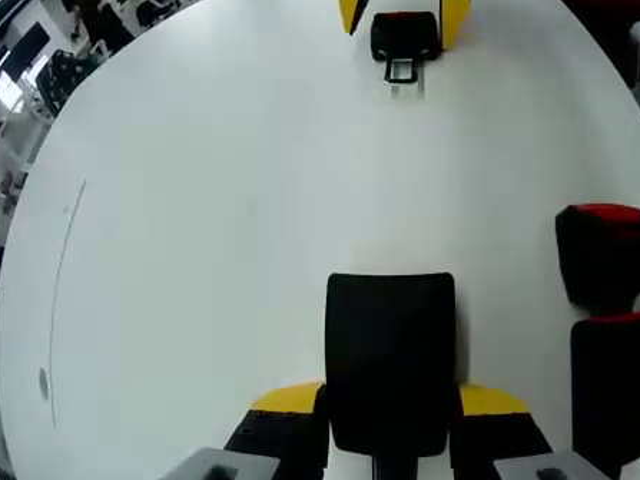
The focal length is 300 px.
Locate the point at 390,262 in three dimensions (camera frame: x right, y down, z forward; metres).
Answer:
(0.034, 0.011, 0.145)

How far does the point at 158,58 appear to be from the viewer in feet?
1.18

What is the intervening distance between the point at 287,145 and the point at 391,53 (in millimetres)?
99

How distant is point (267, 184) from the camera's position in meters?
0.18

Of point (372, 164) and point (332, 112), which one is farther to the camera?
point (332, 112)

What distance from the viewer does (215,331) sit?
162 mm

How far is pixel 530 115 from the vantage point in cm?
14.9

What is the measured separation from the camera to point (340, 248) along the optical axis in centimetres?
15.5

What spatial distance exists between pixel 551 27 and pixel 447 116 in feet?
0.62

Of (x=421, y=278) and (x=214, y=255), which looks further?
(x=214, y=255)

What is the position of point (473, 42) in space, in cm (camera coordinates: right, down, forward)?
(11.5, -16.4, 18.6)

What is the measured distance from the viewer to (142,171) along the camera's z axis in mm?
239

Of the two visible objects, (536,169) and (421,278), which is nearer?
(421,278)

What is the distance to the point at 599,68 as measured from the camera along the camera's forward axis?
14.5 cm

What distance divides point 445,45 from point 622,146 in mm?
152

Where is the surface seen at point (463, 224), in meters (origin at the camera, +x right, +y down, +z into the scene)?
(0.071, -0.008, 0.140)

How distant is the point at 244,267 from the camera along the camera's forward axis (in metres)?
0.17

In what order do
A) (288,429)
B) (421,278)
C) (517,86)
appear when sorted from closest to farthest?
(288,429)
(421,278)
(517,86)

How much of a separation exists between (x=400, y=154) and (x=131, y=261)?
0.21 m

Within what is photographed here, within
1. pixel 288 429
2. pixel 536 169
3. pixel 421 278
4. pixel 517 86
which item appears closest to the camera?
pixel 288 429

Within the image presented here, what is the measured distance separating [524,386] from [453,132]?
0.15 m

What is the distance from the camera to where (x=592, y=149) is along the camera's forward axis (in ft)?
0.42

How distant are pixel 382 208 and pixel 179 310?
0.14 meters
